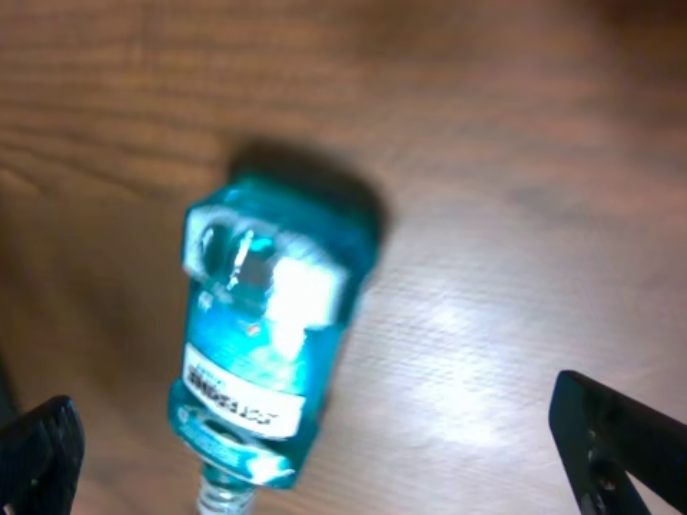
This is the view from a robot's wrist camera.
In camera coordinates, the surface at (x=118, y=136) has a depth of 21.2 cm.
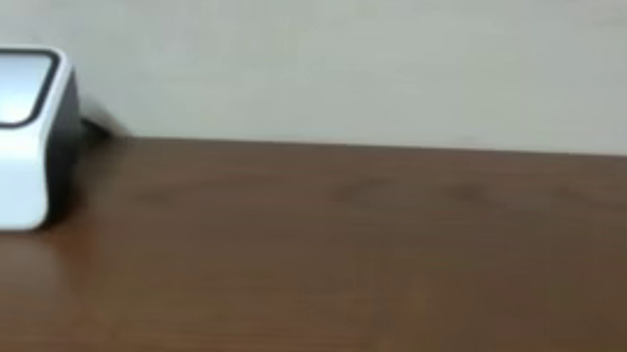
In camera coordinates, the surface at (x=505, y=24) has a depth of 57.3 cm.
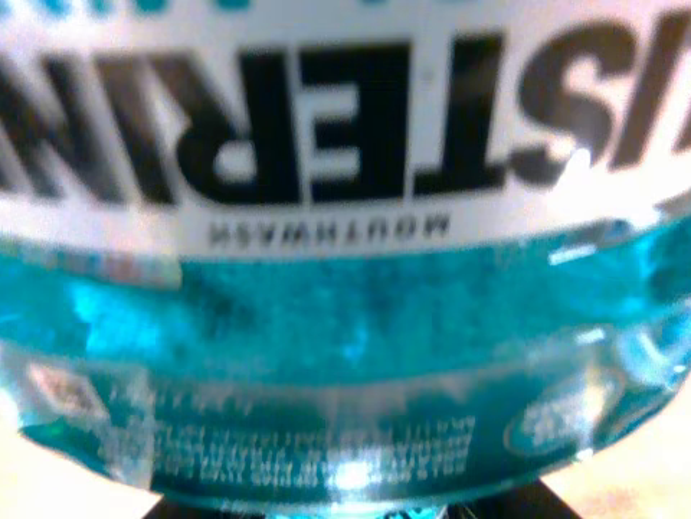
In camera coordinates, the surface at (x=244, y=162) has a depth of 6.7 cm.
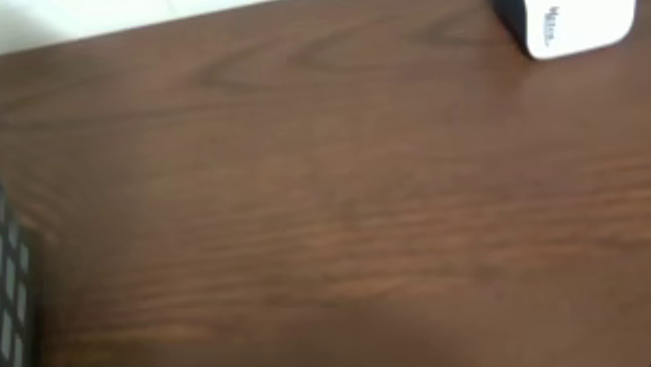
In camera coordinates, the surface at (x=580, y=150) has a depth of 49.6 cm.
